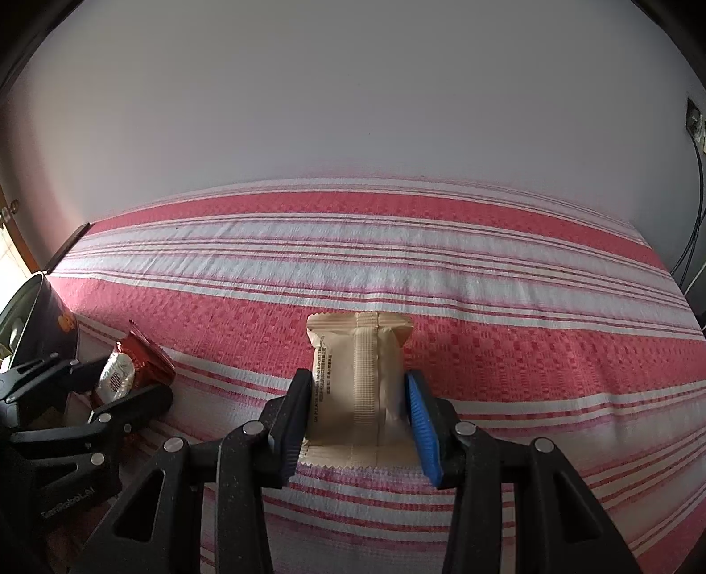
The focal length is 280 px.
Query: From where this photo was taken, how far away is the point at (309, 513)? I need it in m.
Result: 0.097 m
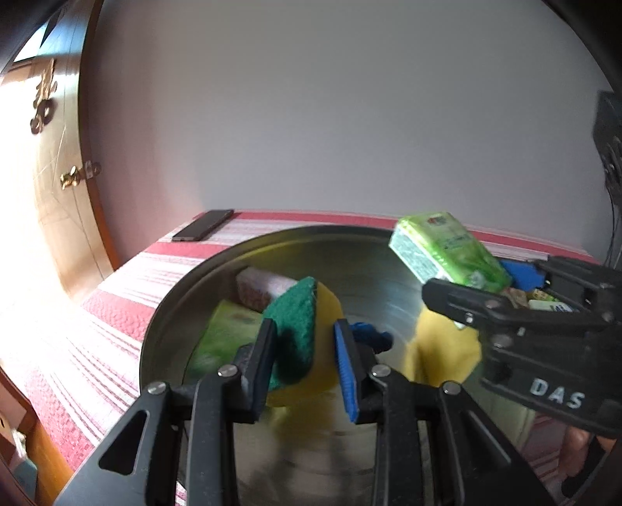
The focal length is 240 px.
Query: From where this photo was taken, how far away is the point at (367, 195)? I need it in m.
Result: 0.452 m
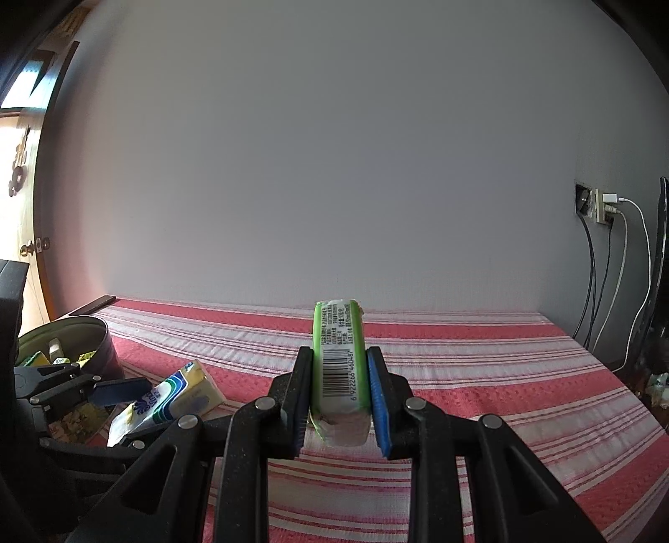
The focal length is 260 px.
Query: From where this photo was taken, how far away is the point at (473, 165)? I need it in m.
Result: 0.393 m
